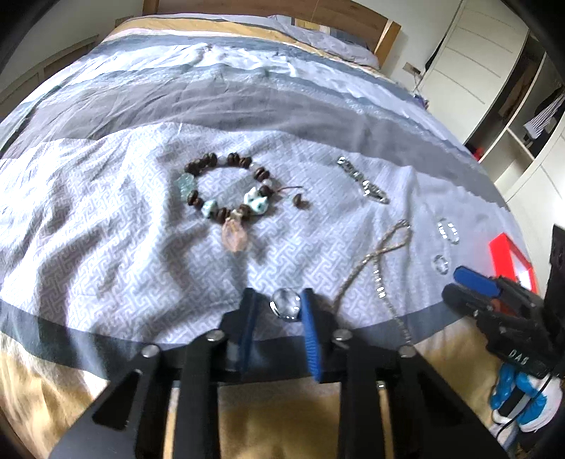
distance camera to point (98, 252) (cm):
9.5
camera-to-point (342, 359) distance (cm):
6.8
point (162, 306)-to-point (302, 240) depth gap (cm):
4.2
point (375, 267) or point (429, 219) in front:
point (375, 267)
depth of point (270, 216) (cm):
14.1
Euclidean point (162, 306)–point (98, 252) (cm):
5.4
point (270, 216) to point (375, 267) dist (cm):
8.0
